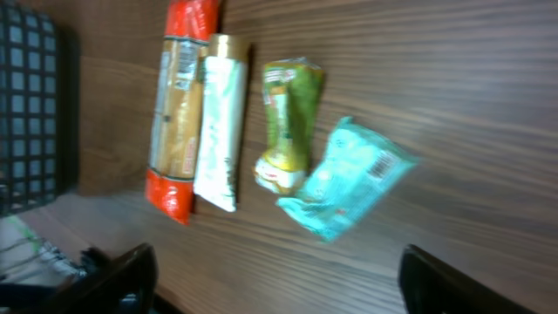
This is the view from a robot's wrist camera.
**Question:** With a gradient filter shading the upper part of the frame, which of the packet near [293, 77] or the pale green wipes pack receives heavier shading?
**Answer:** the packet

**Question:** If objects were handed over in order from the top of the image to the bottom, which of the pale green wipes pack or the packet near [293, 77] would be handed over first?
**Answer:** the packet

